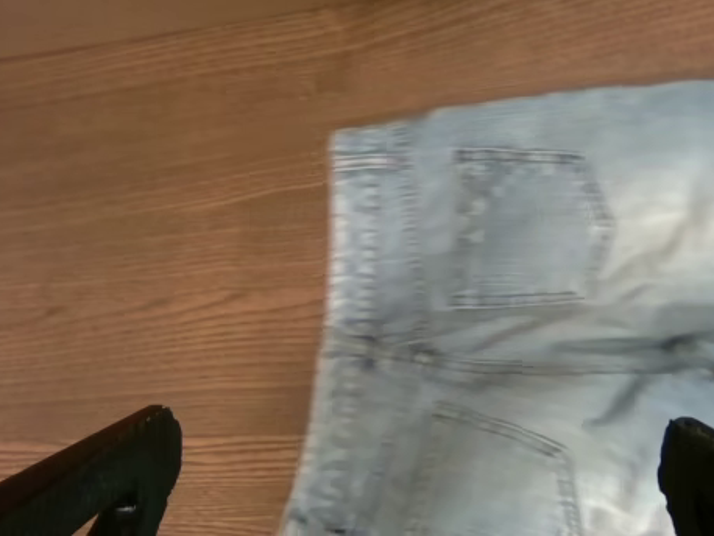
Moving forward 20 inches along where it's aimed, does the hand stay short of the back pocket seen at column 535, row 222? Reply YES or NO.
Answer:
NO
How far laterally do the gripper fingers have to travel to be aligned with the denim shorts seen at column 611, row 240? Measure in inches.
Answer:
The left/right gap between the gripper fingers and the denim shorts seen at column 611, row 240 measures 5.9 inches right.
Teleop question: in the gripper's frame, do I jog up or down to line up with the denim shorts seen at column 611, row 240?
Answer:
In the gripper's own frame, pointing straight at the denim shorts seen at column 611, row 240 requires the gripper to move down.
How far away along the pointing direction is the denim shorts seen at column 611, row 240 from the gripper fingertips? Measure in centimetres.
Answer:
The remaining forward travel before the fingers are even with the denim shorts seen at column 611, row 240 is 29.9 centimetres.
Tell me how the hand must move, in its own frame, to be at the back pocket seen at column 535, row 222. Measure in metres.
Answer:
In the end effector's own frame, reaching the back pocket seen at column 535, row 222 takes a move of 0.090 metres right, 0.085 metres down and 0.315 metres forward.
